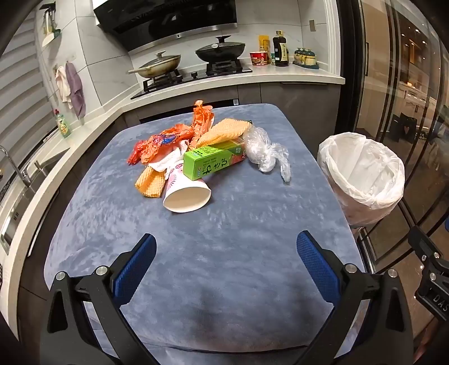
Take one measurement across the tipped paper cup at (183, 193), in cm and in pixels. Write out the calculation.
Physical size ≈ 7.4 cm
Opposite edges: (168, 178), (198, 208)
Size in pixels = √((198 − 168)² + (208 − 178)²) = 42 px
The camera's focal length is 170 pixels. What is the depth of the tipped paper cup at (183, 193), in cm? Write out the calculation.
Depth = focal length × physical size / size in pixels = 170 × 7.4 / 42 = 30.0 cm
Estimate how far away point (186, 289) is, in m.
0.198
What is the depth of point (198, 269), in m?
0.219
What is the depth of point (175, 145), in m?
0.347
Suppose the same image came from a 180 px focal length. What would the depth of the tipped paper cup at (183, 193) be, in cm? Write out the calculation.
Depth = focal length × physical size / size in pixels = 180 × 7.4 / 42 = 31.7 cm
